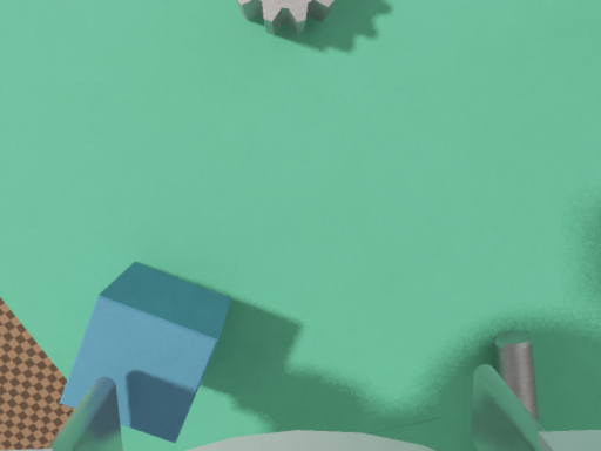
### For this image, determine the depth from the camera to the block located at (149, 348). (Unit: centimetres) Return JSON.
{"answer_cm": 13.0}

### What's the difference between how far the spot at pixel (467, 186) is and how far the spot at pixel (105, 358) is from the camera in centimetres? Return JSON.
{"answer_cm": 2.7}

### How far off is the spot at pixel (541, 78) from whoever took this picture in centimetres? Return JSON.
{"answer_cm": 15.1}

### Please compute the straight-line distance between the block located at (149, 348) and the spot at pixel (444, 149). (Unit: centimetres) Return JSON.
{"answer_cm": 10.3}

